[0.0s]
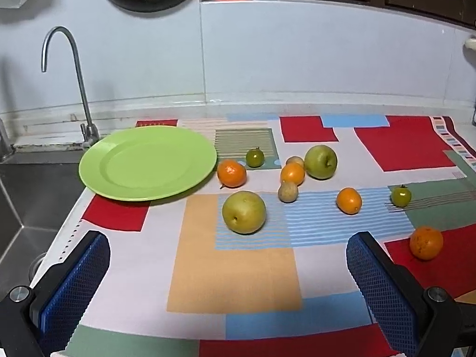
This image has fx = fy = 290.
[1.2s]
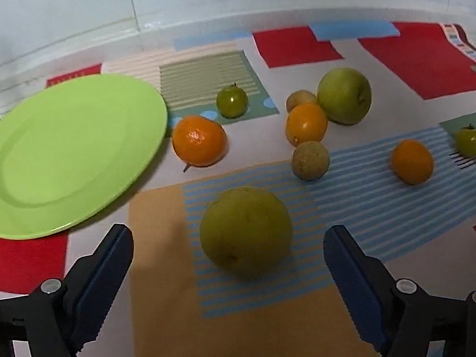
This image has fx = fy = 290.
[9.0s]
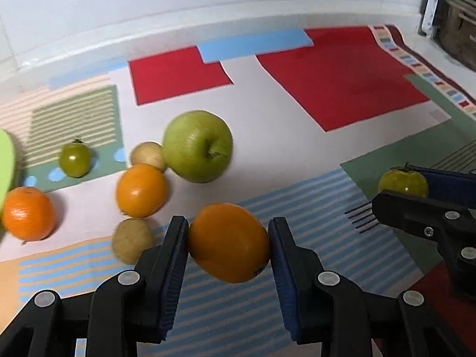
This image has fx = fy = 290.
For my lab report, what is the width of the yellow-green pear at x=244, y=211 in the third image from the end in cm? about 4.9 centimeters
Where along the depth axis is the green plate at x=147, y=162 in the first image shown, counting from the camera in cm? about 44.9 centimeters
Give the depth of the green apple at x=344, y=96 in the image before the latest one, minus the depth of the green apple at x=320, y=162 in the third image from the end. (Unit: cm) -17.2 centimeters
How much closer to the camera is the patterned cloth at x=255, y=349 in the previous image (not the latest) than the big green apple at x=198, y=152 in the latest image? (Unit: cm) 5.8 centimeters
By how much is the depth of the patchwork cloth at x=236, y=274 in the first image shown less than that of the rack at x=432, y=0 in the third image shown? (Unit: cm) 12.8 centimeters
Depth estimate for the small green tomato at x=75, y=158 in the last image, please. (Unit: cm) about 19.9 centimeters
